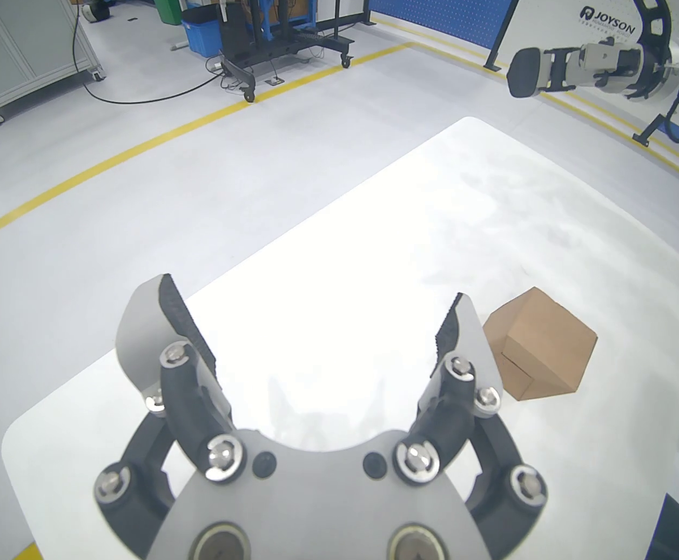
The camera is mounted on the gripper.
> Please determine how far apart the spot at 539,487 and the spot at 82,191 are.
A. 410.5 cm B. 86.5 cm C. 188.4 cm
C
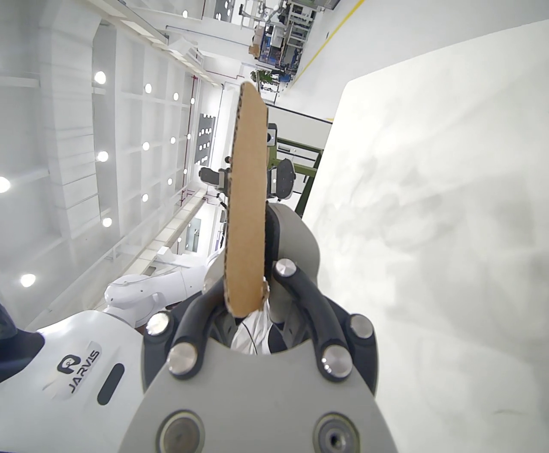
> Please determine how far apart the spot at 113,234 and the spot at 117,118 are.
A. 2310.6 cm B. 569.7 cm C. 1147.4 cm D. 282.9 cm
D
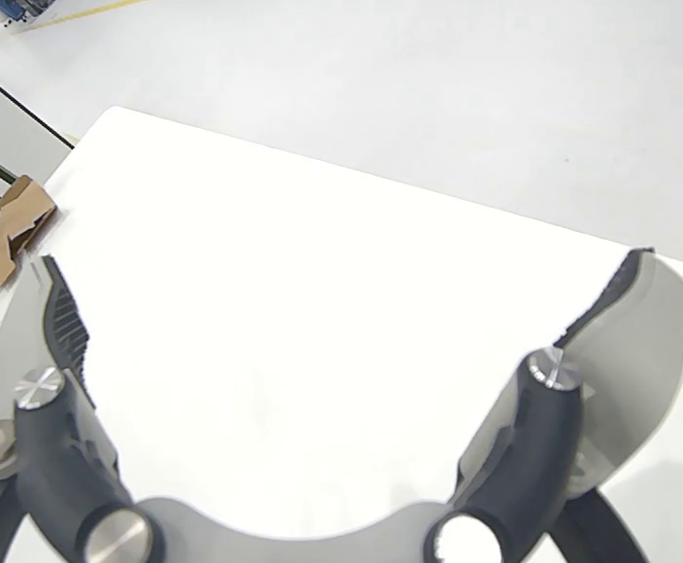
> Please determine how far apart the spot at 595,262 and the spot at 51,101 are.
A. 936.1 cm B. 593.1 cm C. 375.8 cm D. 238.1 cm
C
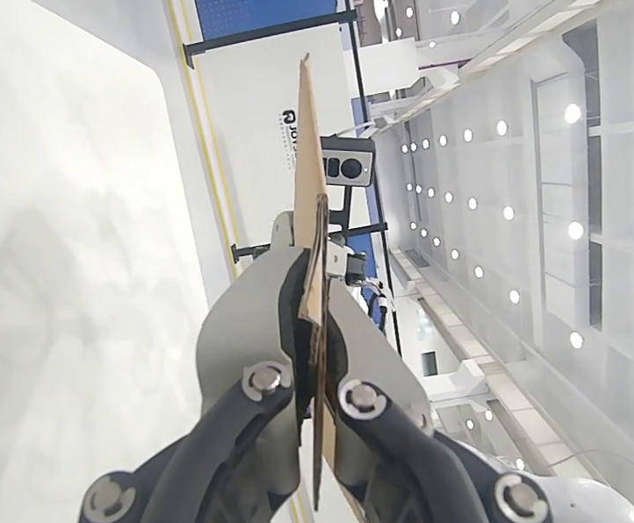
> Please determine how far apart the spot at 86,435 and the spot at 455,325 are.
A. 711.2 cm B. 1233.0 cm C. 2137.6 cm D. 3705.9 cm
A
